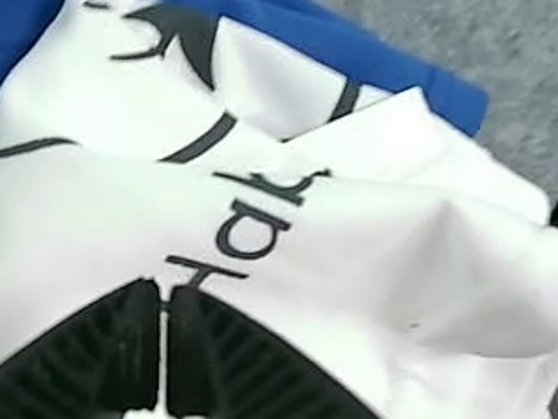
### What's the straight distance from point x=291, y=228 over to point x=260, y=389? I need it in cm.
10 centimetres

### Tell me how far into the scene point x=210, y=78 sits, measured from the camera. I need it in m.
0.22 metres

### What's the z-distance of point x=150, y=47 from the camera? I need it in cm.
22 centimetres

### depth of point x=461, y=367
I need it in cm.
23 centimetres

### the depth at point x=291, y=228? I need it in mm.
199 millimetres

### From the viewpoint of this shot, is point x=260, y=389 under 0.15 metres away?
yes

